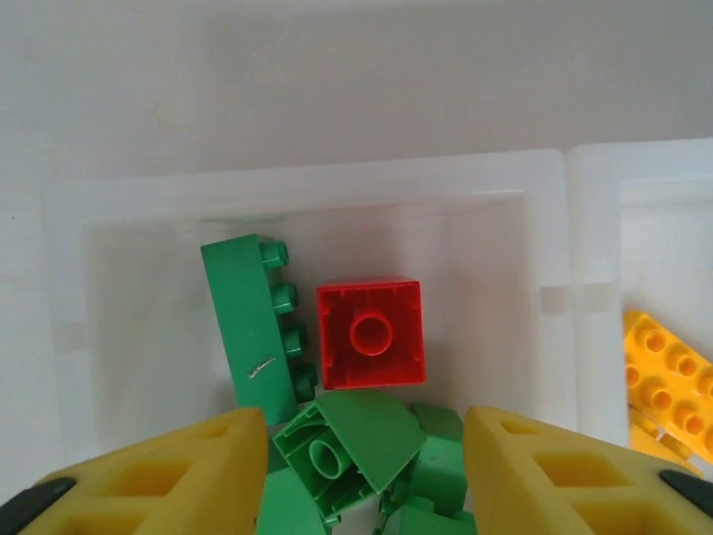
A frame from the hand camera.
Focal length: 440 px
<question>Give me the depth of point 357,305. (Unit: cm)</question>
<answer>14.1</answer>
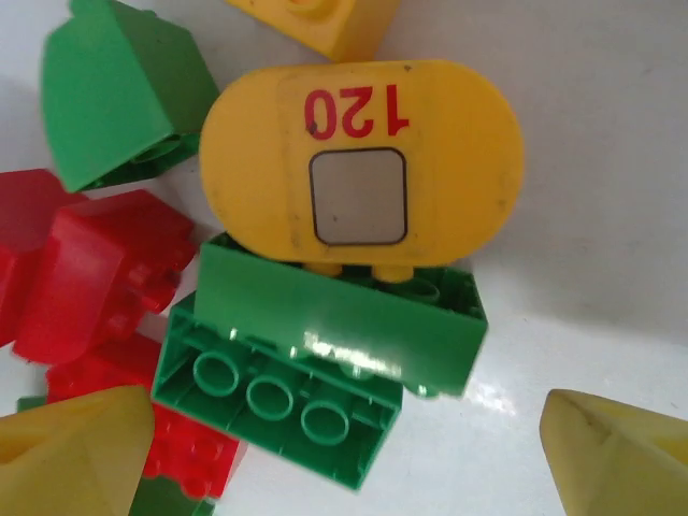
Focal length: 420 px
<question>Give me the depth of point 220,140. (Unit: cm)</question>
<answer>8.4</answer>
